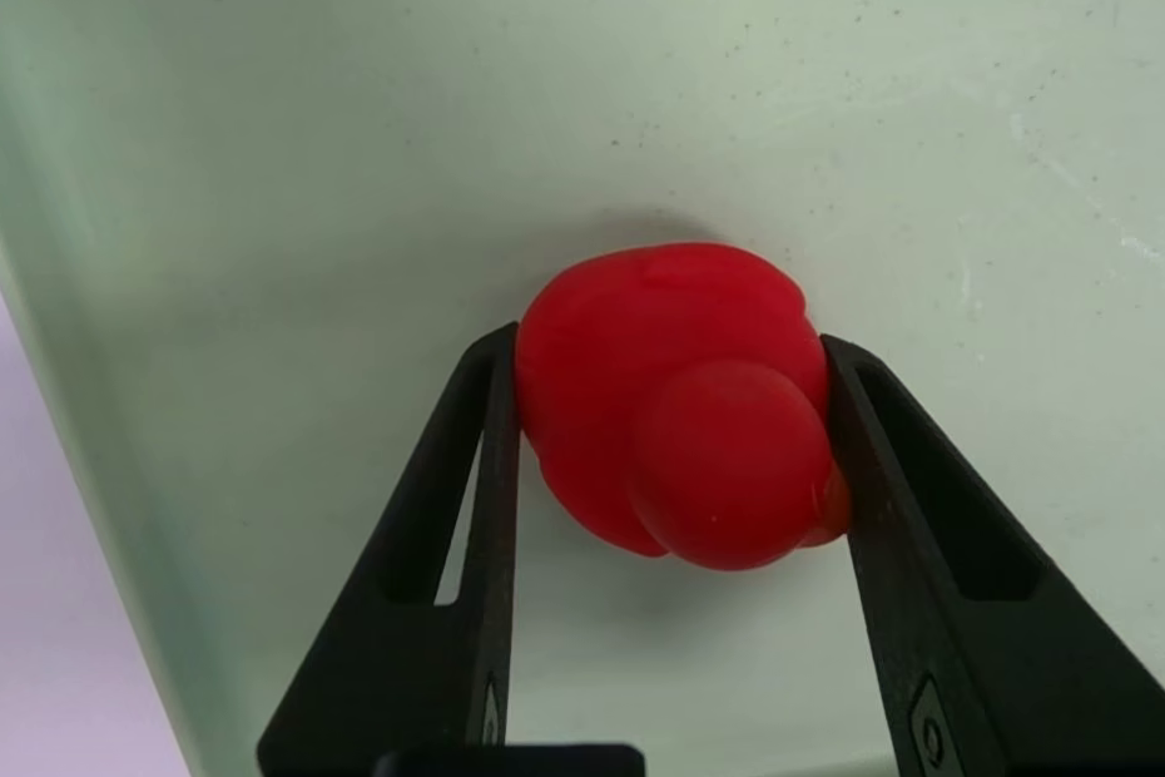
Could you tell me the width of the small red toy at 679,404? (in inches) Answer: Something like 1.8 in.
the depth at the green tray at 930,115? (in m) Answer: The green tray at 930,115 sits about 0.121 m away.
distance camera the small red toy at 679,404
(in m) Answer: Looks like 0.107 m.
